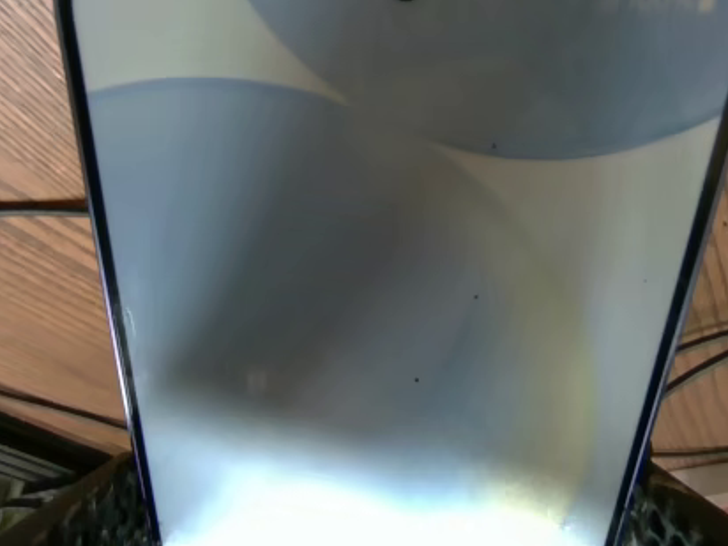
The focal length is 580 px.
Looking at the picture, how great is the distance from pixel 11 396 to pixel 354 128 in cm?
37.3

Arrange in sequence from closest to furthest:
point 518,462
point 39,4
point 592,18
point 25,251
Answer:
1. point 592,18
2. point 518,462
3. point 39,4
4. point 25,251

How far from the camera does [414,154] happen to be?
0.209 ft

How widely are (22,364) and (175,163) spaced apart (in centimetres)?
31.2

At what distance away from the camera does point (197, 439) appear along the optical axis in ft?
0.265

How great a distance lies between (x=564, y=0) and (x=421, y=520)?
69 millimetres

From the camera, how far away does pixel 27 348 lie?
12.23 inches

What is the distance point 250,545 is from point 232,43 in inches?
2.80

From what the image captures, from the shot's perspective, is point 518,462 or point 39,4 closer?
point 518,462

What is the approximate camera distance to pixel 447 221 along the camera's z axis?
66 mm

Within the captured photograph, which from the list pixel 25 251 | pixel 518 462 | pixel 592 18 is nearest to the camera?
pixel 592 18

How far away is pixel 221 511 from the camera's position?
85mm

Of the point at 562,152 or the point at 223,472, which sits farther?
the point at 223,472

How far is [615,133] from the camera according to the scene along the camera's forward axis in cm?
6.0

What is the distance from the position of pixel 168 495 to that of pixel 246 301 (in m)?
0.035

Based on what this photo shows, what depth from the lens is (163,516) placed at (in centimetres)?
8.7

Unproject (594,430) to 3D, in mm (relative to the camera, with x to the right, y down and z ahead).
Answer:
(31, 21, 75)

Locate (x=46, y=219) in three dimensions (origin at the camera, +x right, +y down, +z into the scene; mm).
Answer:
(-123, -20, 229)

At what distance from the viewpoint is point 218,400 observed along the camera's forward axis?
7.8 cm

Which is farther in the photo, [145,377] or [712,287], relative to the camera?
[712,287]

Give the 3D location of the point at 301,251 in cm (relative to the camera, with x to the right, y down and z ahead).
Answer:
(-0.7, -0.2, 6.9)

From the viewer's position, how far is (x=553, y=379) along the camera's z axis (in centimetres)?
7.2
